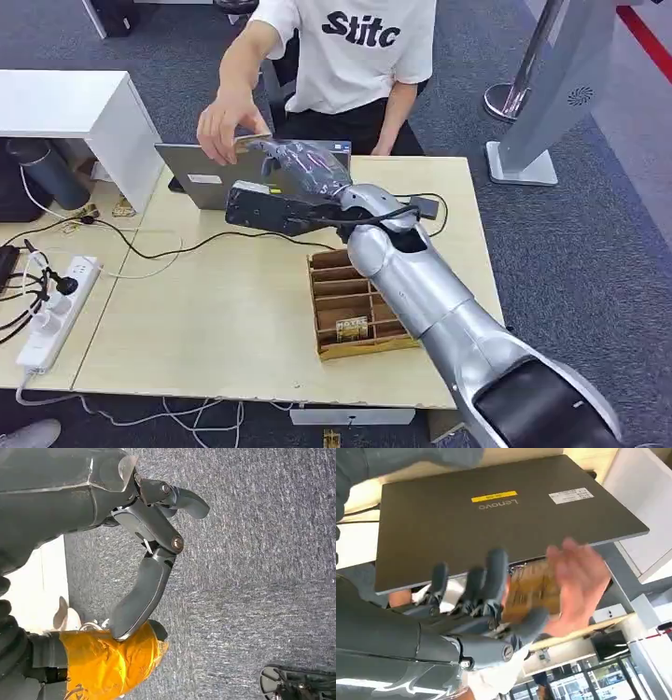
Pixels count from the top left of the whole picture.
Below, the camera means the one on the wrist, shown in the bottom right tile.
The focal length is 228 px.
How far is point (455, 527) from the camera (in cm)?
32.9
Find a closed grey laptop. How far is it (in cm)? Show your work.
Pixel: (500, 517)
Endpoints: (378, 539), (608, 492)
Apparent span = √((608 - 378)² + (539 - 492)²) = 235 px
True span ≈ 36.5 cm
Depth = focal length · true span / apparent span = 228 · 36.5 / 235 = 35.4 cm
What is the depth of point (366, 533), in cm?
49.1
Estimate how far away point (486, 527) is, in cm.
32.8
